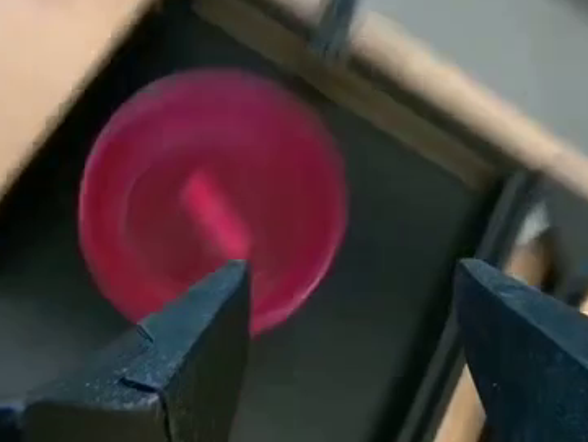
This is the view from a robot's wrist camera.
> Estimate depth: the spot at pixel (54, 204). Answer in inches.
11.2 in
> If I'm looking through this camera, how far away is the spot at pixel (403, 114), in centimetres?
32.0 cm
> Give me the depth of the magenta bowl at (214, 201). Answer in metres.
0.271 m
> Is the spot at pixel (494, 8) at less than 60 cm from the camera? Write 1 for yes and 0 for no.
0
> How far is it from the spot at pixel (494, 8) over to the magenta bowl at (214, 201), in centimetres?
129.4 cm
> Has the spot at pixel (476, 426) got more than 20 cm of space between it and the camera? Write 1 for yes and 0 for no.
1
